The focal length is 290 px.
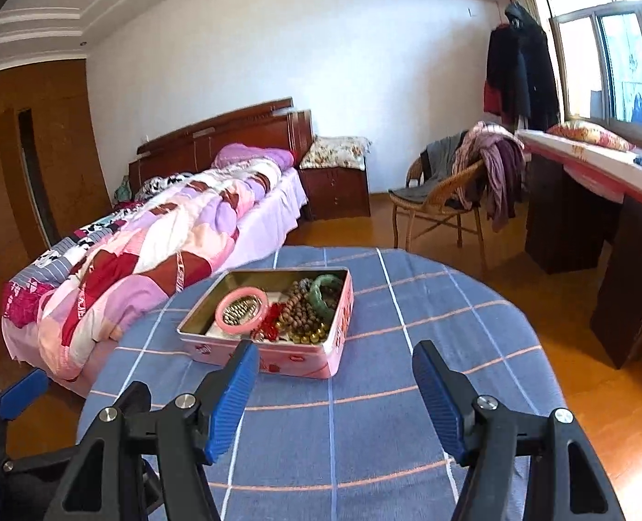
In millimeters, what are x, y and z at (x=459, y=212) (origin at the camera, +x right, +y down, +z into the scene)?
(608, -215, 1142)

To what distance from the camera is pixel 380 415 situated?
0.736ft

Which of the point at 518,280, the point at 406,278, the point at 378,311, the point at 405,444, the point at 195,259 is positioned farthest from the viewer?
the point at 518,280

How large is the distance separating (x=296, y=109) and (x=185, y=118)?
1138mm

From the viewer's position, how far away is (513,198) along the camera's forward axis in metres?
0.986

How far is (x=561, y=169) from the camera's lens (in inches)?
37.10

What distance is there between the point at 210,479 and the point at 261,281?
29.0 cm

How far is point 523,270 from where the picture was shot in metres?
1.277

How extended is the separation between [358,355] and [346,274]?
0.106m

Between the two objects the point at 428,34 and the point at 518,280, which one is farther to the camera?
the point at 428,34

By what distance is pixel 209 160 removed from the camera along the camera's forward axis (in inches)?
90.38

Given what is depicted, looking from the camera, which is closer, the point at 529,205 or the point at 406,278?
the point at 406,278

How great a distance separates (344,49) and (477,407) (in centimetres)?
262.9

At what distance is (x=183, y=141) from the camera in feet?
7.581

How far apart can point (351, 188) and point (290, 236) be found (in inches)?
23.38

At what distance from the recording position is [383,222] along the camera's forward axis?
2.087 m

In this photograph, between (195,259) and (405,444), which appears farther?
(195,259)

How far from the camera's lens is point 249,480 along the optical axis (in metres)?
0.181

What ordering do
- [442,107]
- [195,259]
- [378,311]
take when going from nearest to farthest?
[378,311] → [195,259] → [442,107]

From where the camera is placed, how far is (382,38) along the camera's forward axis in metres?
1.838

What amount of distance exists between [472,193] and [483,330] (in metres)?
1.010

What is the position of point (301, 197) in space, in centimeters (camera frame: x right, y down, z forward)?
(-14.7, -47.3, 209.2)

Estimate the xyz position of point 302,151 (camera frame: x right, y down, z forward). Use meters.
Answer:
(-0.150, -0.874, 2.163)
